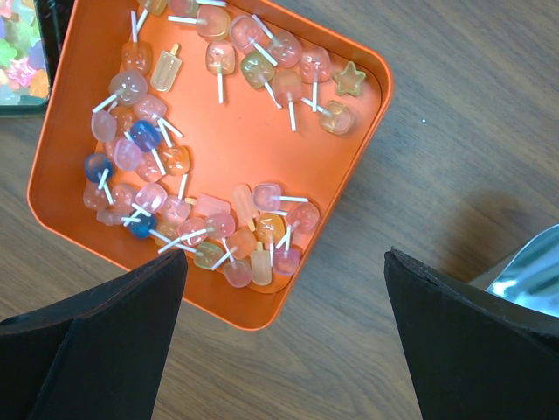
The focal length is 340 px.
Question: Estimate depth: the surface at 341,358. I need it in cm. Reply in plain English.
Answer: The distance between the lens and the surface at 341,358 is 28.2 cm.

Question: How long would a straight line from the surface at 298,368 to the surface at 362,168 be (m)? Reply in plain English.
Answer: The surface at 362,168 lies at a distance from the surface at 298,368 of about 0.175 m.

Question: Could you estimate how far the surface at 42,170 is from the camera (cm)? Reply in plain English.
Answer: The surface at 42,170 sits 23.0 cm from the camera.

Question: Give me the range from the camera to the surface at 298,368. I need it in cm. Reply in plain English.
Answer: The camera is separated from the surface at 298,368 by 29.1 cm.

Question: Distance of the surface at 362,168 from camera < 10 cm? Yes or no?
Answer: no

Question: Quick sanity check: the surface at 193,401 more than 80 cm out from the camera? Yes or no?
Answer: no

